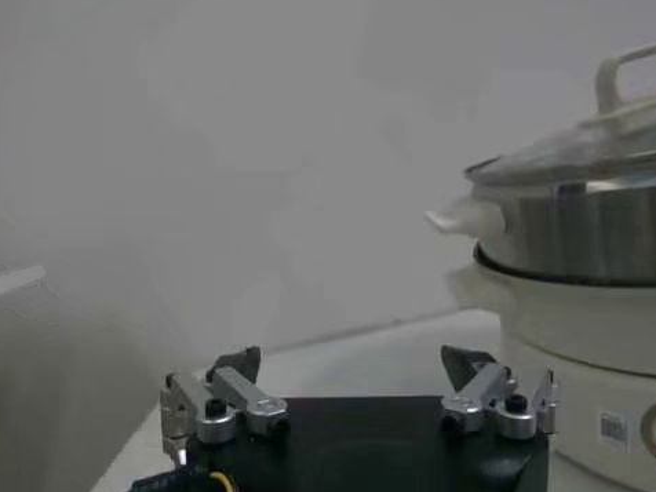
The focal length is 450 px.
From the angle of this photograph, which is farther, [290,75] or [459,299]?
[290,75]

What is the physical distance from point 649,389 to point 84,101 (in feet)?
2.308

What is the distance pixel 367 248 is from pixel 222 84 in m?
0.306

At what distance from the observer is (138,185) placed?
65.0cm

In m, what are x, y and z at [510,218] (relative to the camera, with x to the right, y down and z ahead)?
(0.123, -0.019, 0.305)

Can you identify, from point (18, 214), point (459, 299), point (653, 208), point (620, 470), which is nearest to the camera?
point (653, 208)

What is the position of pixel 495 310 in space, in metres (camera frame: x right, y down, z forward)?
(0.124, 0.048, 0.335)

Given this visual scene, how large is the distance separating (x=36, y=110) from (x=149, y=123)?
0.160 m

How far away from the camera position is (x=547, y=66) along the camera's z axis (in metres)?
0.615

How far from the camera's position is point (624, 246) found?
24.6cm

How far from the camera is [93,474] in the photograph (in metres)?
0.738

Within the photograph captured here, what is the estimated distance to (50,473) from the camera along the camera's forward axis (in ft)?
2.423

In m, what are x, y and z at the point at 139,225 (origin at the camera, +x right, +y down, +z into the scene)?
(-0.275, -0.030, 0.661)

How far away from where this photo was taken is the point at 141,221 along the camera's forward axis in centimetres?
66.0

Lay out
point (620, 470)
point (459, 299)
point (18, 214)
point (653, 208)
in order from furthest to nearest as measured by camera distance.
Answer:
1. point (18, 214)
2. point (459, 299)
3. point (620, 470)
4. point (653, 208)

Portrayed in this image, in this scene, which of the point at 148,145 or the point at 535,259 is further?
the point at 148,145

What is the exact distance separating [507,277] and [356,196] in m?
0.357

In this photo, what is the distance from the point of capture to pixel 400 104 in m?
0.626

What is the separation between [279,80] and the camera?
622mm

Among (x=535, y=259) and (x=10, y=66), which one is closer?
(x=535, y=259)

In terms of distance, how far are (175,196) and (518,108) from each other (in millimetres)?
500

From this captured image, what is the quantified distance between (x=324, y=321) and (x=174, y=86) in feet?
1.307

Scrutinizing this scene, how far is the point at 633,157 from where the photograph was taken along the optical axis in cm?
23.3
